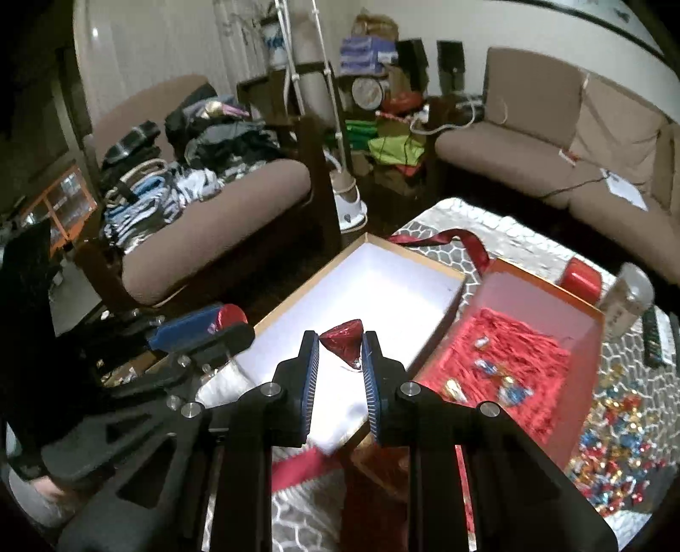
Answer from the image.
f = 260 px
- Depth of the white-lined box lid at (383, 276) from the viewer? Round it.
- around 40 centimetres
- The patterned tabletop at (510, 238) to the white-lined box lid at (383, 276), how far? Round it.
- around 30 centimetres
- Between the dark red candy at (345, 340) and the red box at (548, 297), how far is it? Round it.
- around 24 centimetres
- How far back from the lens is pixel (157, 299)? Round it.
- around 64 centimetres
